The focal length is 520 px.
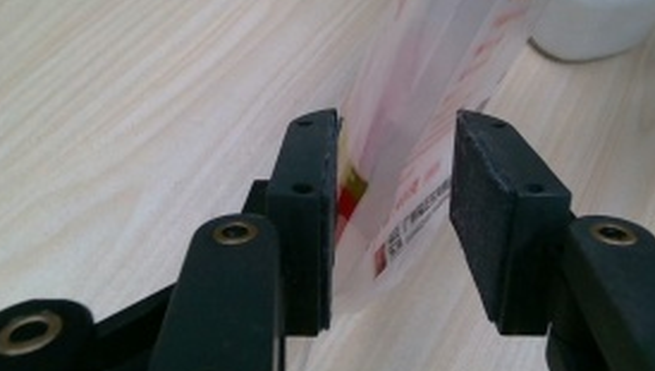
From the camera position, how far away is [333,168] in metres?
0.10

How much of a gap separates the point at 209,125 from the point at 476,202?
16.4 cm

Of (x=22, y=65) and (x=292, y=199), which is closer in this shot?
(x=292, y=199)

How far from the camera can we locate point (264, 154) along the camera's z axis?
0.749ft

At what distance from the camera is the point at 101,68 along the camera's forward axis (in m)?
0.25

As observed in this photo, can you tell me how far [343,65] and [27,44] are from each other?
0.493 feet

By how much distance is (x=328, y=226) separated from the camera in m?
0.08

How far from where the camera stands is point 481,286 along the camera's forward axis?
3.64 inches

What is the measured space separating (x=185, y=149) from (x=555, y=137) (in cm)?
17.0

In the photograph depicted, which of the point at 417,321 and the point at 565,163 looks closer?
the point at 417,321

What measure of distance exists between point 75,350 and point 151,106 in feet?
0.63

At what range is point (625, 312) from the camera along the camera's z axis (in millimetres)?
59

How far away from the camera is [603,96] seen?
0.25 metres

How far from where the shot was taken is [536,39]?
260 millimetres

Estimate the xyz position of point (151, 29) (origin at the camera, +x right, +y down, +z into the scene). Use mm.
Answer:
(-87, -78, 261)

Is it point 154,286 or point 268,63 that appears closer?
point 154,286

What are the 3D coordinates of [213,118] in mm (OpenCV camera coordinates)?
(-51, -30, 236)
